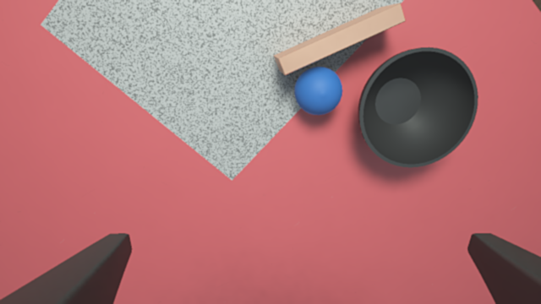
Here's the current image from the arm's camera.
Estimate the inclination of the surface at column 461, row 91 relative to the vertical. 22 deg.
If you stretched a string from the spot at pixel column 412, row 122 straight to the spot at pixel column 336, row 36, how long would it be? 0.17 meters.
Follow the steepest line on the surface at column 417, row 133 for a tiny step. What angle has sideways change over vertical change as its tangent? 41 deg.
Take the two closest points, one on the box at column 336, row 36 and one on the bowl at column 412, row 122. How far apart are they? 0.03 meters.
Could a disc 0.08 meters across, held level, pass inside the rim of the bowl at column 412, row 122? Yep.
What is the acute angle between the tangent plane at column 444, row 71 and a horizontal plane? 60 deg.
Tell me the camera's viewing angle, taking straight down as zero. 18 deg.
